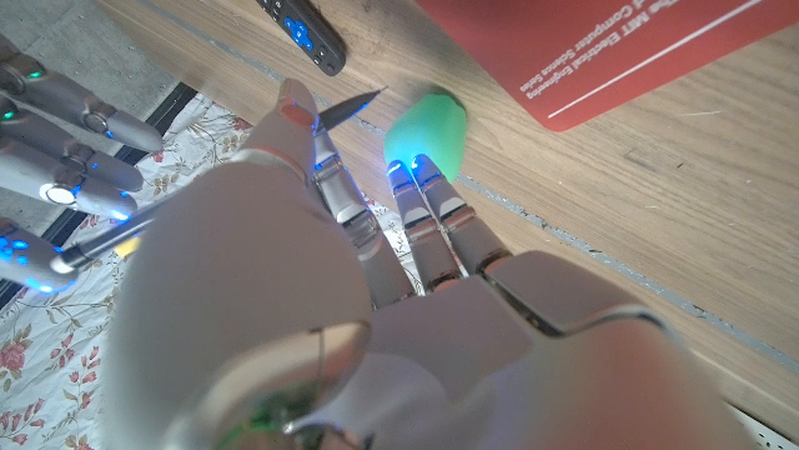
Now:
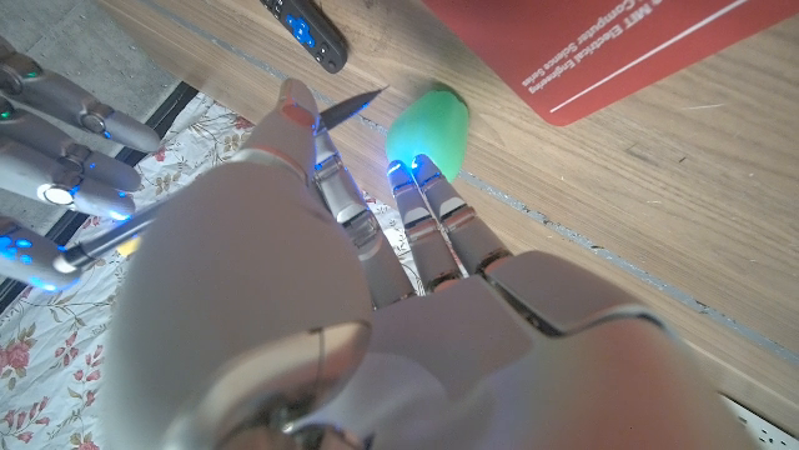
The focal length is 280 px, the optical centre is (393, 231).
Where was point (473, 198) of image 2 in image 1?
[472, 200]
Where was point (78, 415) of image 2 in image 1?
[73, 417]
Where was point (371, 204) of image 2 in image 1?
[370, 205]
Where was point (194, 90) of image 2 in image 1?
[192, 91]
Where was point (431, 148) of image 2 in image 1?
[430, 149]
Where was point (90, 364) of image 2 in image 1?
[86, 365]
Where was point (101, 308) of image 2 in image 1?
[98, 309]
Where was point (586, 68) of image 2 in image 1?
[584, 74]
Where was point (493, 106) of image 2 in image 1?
[491, 110]
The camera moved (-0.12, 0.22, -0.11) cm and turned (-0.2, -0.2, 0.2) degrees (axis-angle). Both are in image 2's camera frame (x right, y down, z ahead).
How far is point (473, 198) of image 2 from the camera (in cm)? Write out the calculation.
In image 1: (472, 200)
Lens distortion: small
Without the rotation = (472, 200) rotated by (0.2, 0.2, -0.2) degrees = (473, 199)
Shift in y = 199 − 198 = 1 px, too small to triangulate
Depth ≈ 37.1 cm
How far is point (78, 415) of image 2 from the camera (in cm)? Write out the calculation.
In image 1: (73, 417)
Lens distortion: small, but non-square pixels can throw off triangulation
Depth ≈ 53.0 cm
